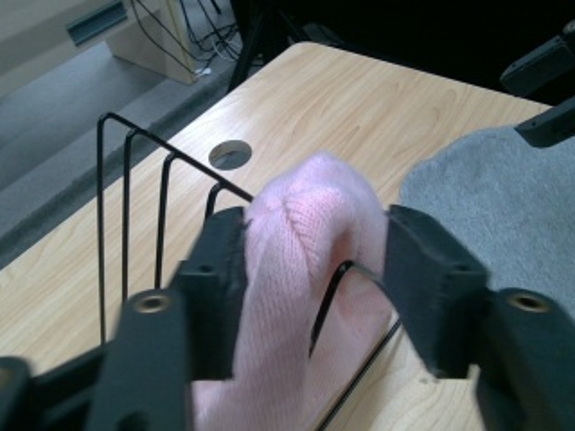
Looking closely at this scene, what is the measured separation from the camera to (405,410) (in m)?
0.259

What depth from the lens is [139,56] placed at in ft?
5.457

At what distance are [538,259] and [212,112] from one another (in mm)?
379

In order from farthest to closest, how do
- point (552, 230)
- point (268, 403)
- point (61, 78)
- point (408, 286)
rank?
point (61, 78) → point (552, 230) → point (268, 403) → point (408, 286)

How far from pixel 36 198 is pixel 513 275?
1373 mm

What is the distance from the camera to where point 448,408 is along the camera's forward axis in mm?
258

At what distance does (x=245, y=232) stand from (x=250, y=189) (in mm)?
287

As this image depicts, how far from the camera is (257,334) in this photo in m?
0.112

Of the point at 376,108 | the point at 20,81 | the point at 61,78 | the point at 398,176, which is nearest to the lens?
the point at 398,176

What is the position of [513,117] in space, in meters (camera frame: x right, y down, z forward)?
(0.246, -0.107, 0.430)

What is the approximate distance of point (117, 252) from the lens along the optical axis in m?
0.365

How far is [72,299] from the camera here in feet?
1.106

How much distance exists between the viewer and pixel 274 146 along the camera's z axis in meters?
0.436

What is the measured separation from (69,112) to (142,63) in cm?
38.5

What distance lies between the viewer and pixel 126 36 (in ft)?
5.310

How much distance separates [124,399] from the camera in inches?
1.93

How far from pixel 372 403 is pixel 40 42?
131.5 centimetres

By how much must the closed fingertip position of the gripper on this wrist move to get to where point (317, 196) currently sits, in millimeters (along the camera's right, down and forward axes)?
(2, -12, 6)

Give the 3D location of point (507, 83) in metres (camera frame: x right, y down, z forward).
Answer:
(0.154, -0.093, 0.276)

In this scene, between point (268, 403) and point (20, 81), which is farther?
point (20, 81)

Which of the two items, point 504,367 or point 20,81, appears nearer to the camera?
point 504,367

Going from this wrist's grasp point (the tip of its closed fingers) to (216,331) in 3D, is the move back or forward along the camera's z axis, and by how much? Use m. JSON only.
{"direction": "back", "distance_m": 0.036}

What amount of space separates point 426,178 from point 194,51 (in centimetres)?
164.5

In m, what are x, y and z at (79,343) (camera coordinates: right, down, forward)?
(-0.169, 0.105, 0.310)

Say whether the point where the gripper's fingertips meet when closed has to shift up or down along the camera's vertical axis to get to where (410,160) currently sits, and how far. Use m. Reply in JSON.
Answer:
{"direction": "up", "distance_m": 0.063}

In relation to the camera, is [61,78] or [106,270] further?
[61,78]

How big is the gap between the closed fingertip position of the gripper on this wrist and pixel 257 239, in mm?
17
